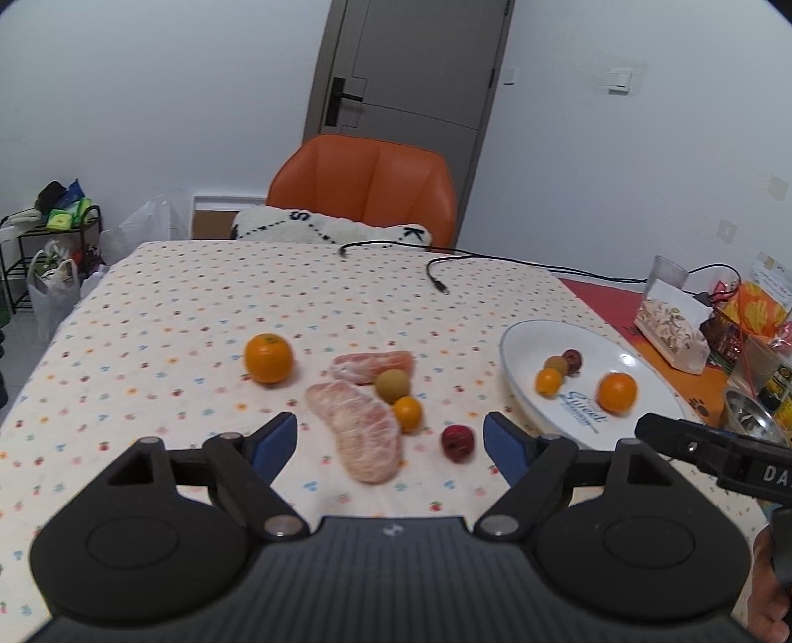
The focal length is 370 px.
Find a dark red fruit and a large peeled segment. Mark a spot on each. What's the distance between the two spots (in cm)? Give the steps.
Dark red fruit: pixel (458, 440), depth ~ 23.4 cm
Large peeled segment: pixel (364, 425), depth ~ 23.3 cm
Offset across the image ~ 6.3 cm
Depth offset = 23.4 - 23.3 = 0.1 cm
Total distance = sqrt(offset across the image**2 + depth offset**2) = sqrt(6.3**2 + 0.1**2) = 6.3 cm
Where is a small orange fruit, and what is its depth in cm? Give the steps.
Position in the image: (268, 353)
Opposite edges: (268, 334), (268, 384)
Size in the image = 384 - 334 = 50 px
Actual size ~ 3.7 cm
Depth = focal length * actual size / size in the image = 370 * 3.7 / 50 = 27.4 cm
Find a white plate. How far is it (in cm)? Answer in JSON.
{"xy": [573, 414], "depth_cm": 29.8}
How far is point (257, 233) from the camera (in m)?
0.778
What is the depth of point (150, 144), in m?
1.243
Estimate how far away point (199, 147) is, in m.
1.339
